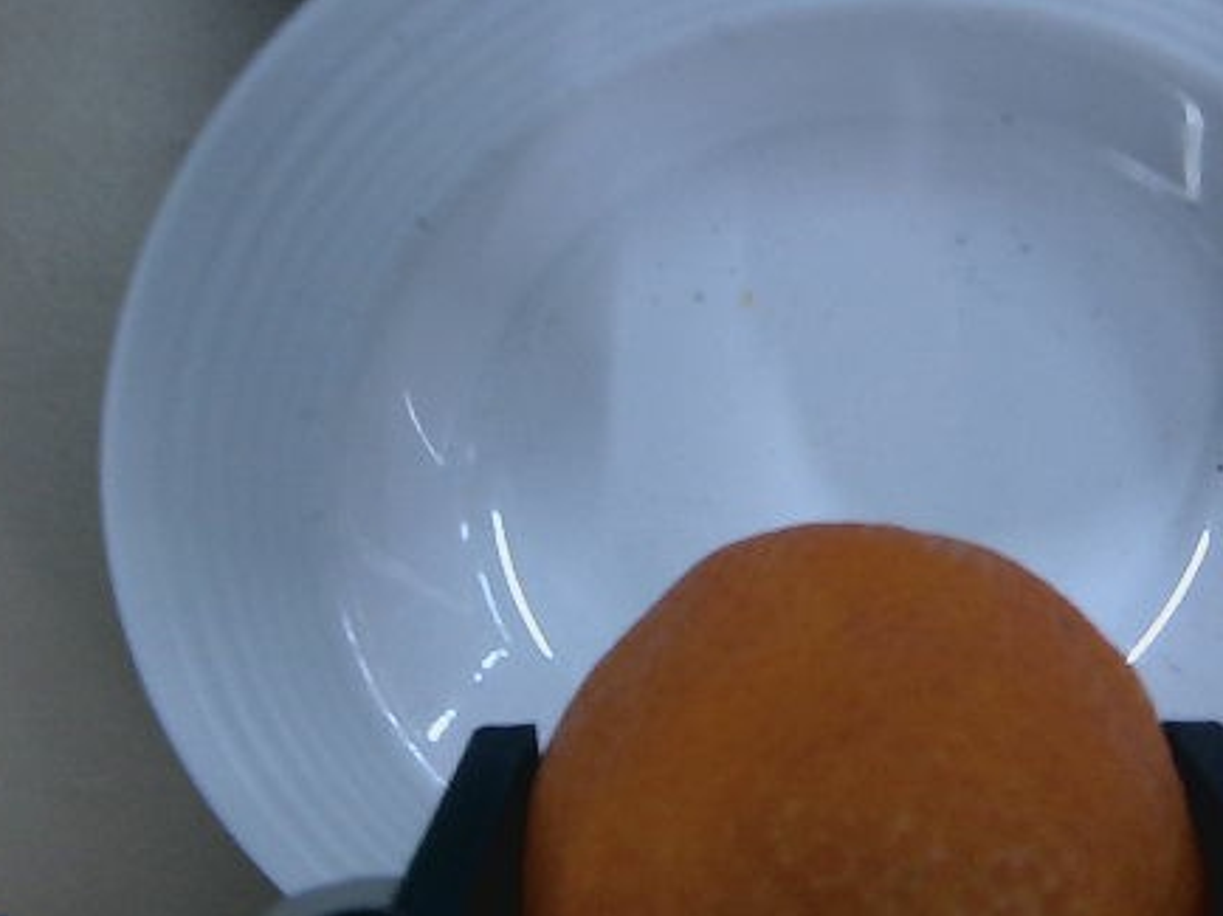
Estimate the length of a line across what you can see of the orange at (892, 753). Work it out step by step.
Actual size: about 6.3 cm
Endpoints: (548, 753), (1168, 753)
Size in the image = 1168 - 548 = 620 px
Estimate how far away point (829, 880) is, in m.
0.113
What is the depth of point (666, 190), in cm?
18.7
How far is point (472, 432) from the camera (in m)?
0.202
